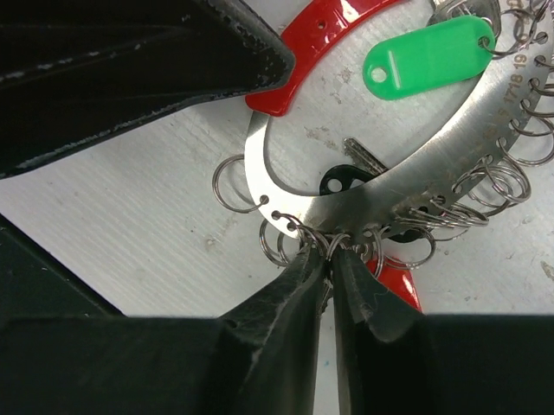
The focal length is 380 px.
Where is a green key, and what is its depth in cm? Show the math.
Position in the image: (434, 56)
Opposite edges: (364, 79), (493, 38)
Size in the image = √((493 − 364)² + (79 − 38)²) = 135 px
Real size ≈ 4.9 cm
Depth = focal length × real size ÷ size in the image = 380 × 4.9 ÷ 135 = 13.8 cm
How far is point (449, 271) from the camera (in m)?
0.167
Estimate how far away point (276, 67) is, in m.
0.099
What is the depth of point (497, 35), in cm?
13.7
